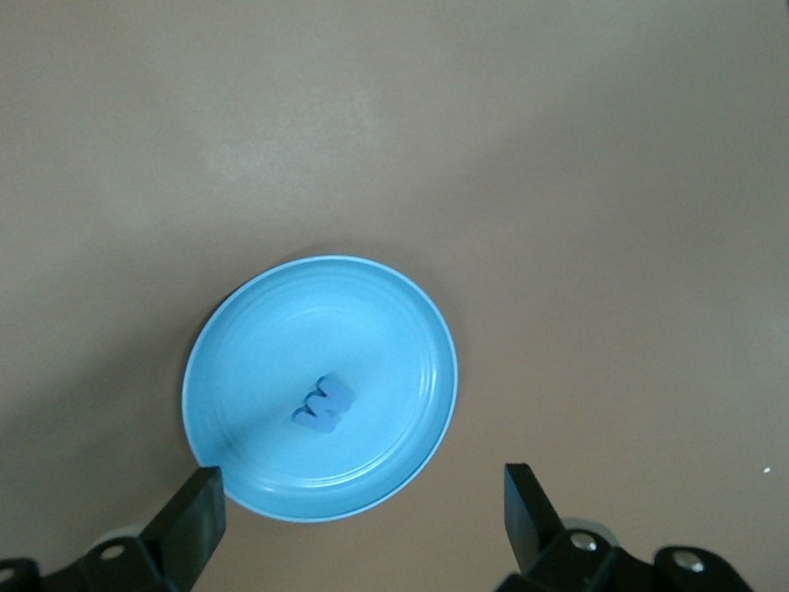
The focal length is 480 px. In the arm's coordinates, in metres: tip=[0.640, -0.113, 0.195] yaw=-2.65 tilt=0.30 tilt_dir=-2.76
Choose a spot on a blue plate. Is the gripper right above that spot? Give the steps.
Blue plate: pixel (322, 376)
Going straight down, the gripper lands at: (299, 342)
Offset right in the image ≈ 0.016 m
Offset up in the image ≈ -0.028 m
Image right, in the arm's axes = (cos(yaw), sin(yaw)) = (cos(-2.65), sin(-2.65)) = (-0.882, -0.472)
Image up, in the arm's axes = (-sin(yaw), cos(yaw)) = (0.472, -0.882)
Move = offset right × image right + offset up × image up = 0.016 × (-0.882, -0.472) + (-0.028) × (0.472, -0.882) = (-0.027, 0.017) m
Target = tip + move = (0.640, -0.113) + (-0.027, 0.017) = (0.613, -0.096) m
Distance to move = √((-0.027)² + 0.017²) = 0.032 m
Lined up (within 0.02 m)? 0.032 ≥ 0.02, so no
